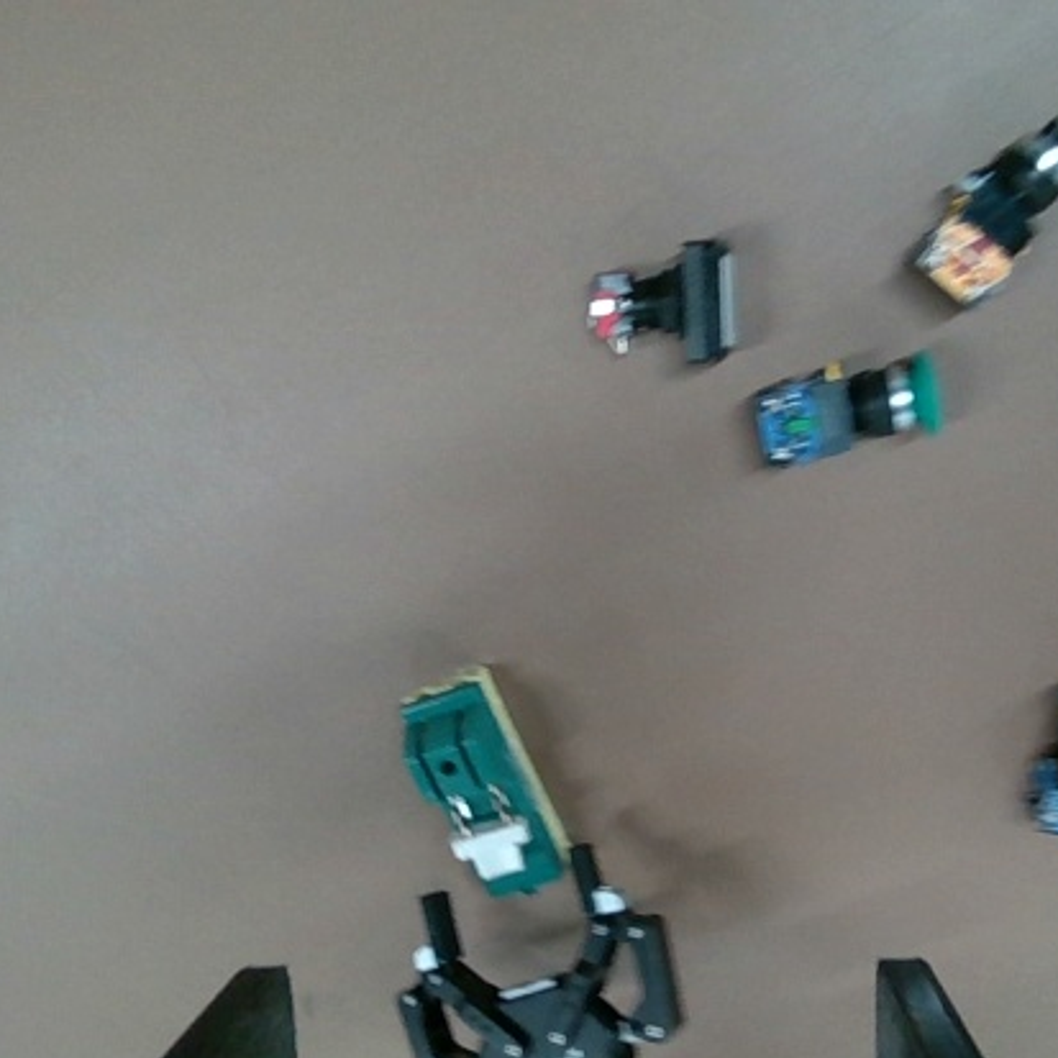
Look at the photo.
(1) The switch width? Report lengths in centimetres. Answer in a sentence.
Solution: The true width of the switch is 5.4 cm.
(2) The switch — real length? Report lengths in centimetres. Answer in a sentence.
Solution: In real life, the switch is about 12.1 cm long.
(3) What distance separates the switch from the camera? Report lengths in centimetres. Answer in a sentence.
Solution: The distance from the camera to the switch comes out to 48.7 cm.
